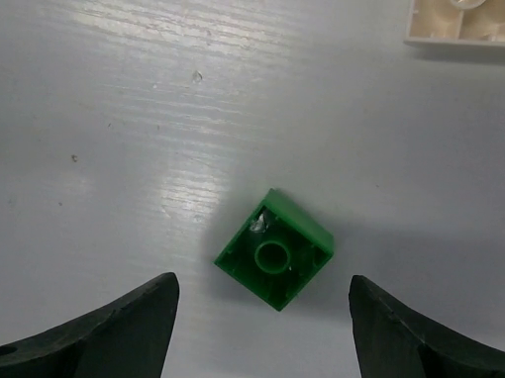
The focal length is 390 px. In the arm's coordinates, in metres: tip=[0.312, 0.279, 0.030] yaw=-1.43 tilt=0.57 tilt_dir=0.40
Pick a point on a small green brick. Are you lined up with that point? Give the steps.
Small green brick: at (273, 249)
Spot straight below the gripper: (262, 283)
Error right in the image: about 0.004 m
Error up in the image: about 0.013 m
Image right, in the arm's axes = (cos(yaw), sin(yaw)) = (cos(-1.43), sin(-1.43)) = (0.140, -0.990)
Image up, in the arm's axes = (-sin(yaw), cos(yaw)) = (0.990, 0.140)
Move = error right * image right + error up * image up = 0.004 * (0.140, -0.990) + 0.013 * (0.990, 0.140) = (0.013, -0.002) m
Target = tip + move = (0.312, 0.279) + (0.013, -0.002) = (0.325, 0.277) m
Distance to move = sqrt(0.013^2 + (-0.002)^2) = 0.013 m
Lined up (within 0.02 m)? 0.013 < 0.02, so yes
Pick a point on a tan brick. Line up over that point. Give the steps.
Tan brick: at (491, 25)
Spot straight below the gripper: (262, 283)
Error right in the image: about 0.066 m
Error up in the image: about 0.086 m
Image right, in the arm's axes = (cos(yaw), sin(yaw)) = (cos(-1.43), sin(-1.43)) = (0.140, -0.990)
Image up, in the arm's axes = (-sin(yaw), cos(yaw)) = (0.990, 0.140)
Move = error right * image right + error up * image up = 0.066 * (0.140, -0.990) + 0.086 * (0.990, 0.140) = (0.094, -0.053) m
Target = tip + move = (0.312, 0.279) + (0.094, -0.053) = (0.406, 0.226) m
Distance to move = sqrt(0.094^2 + (-0.053)^2) = 0.108 m
Lined up before moving (within 0.02 m)? 0.108 >= 0.02, so no
